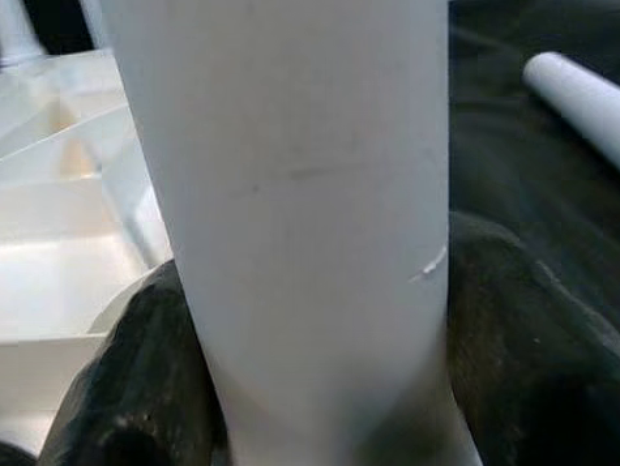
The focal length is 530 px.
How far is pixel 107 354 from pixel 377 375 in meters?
0.033

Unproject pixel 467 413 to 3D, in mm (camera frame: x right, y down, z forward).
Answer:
(20, 23, 72)

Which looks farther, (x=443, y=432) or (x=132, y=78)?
(x=443, y=432)

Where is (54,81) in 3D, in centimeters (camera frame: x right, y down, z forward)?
(-21.2, -12.5, 41.1)

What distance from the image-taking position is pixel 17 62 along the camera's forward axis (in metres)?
0.419

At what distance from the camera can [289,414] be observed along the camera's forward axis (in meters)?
0.068

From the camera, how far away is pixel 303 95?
0.165 feet

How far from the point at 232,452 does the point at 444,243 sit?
0.040m

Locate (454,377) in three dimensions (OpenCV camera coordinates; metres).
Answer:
(0.019, 0.019, 0.073)

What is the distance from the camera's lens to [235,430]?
7.2cm

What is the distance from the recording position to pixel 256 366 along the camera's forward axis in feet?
0.211

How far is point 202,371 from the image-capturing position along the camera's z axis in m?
0.068

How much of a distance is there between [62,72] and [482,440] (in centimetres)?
44.7

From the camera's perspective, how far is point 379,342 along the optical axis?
0.064 metres

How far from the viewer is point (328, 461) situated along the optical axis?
7.2 centimetres

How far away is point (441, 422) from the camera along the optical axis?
2.95 inches

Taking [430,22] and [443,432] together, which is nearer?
[430,22]
